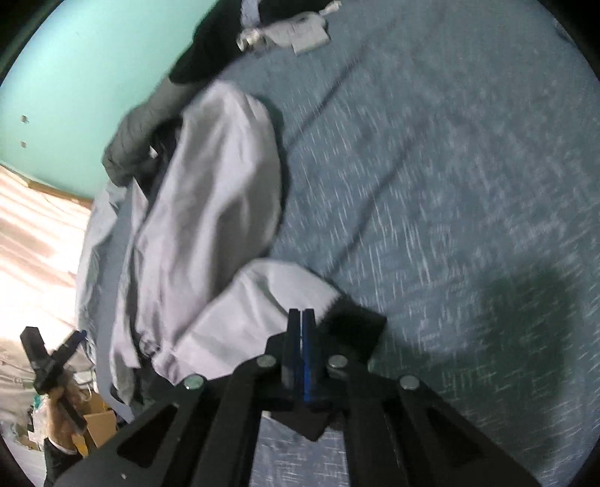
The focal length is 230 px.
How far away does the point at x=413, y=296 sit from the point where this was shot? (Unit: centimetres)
14.1 cm
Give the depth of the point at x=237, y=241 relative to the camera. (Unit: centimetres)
22.8 cm
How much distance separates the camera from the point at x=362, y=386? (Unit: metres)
0.065 m
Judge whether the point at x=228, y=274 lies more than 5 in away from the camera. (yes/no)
Yes
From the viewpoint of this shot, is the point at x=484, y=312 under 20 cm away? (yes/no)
Yes
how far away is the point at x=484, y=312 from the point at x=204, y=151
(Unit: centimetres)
31.1 cm
